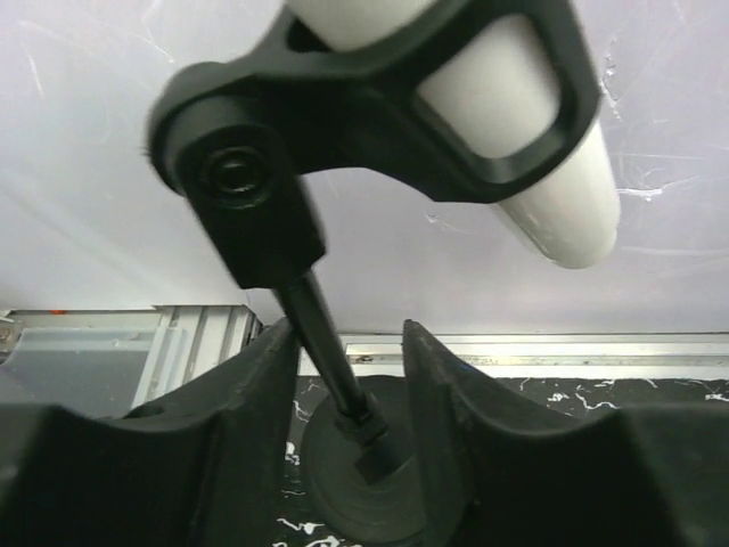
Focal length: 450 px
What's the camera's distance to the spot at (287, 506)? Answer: Looks like 31.6cm.
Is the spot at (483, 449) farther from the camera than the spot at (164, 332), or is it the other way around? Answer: The spot at (164, 332) sits farther back.
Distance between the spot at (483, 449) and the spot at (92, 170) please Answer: About 28.4cm, straight-line.
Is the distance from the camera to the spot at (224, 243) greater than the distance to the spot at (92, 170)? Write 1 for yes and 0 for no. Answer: 0
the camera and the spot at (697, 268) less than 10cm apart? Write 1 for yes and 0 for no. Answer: 0
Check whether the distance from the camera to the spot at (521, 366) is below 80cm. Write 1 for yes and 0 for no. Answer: 1
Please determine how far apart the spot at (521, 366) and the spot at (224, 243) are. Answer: ~31.5cm
